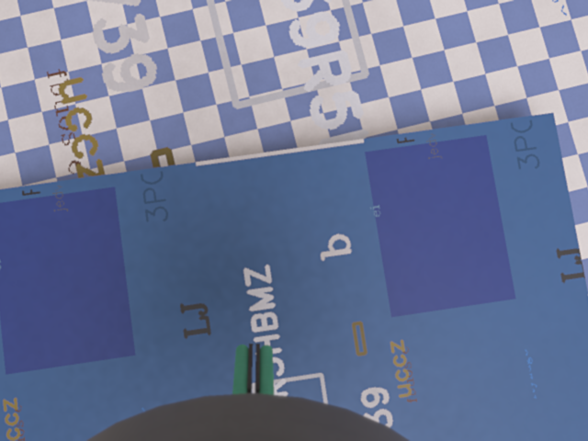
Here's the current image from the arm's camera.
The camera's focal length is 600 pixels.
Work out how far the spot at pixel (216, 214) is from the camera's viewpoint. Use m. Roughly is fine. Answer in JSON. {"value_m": 0.23}
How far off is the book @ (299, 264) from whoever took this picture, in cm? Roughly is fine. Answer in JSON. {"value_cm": 23}
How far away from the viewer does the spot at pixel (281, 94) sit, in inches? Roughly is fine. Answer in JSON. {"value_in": 10}
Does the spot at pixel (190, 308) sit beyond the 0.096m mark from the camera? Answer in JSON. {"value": true}
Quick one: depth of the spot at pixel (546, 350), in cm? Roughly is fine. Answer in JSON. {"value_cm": 23}
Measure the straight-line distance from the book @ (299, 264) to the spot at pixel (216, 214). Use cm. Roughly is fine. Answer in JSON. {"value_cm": 4}
